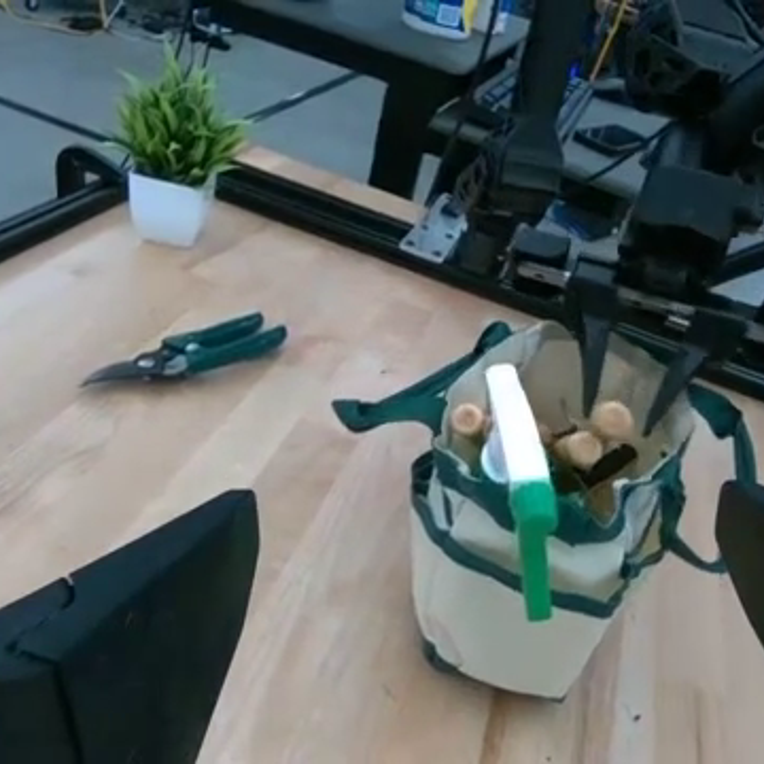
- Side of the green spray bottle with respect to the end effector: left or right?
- right
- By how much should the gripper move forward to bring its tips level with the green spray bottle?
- 0.126 metres
